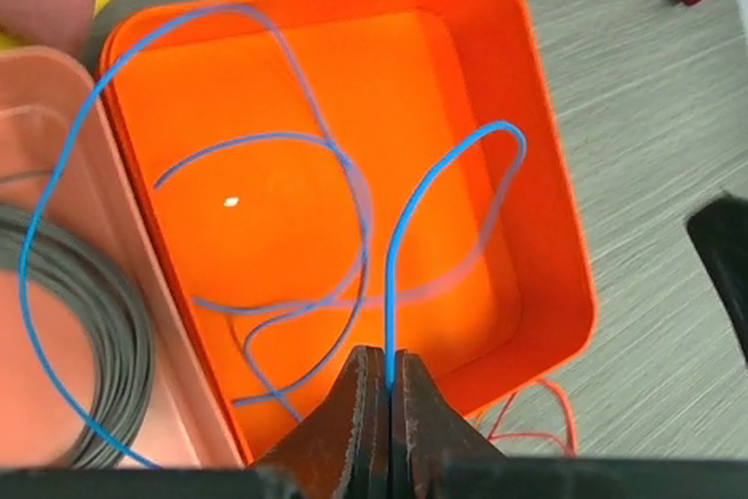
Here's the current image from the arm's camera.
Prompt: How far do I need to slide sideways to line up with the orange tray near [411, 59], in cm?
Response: For the orange tray near [411, 59]: 1.0 cm right.

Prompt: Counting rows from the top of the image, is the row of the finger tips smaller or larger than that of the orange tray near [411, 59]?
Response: The row number is larger for the finger tips.

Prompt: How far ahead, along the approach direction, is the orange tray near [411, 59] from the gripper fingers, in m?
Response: Approx. 0.207 m.

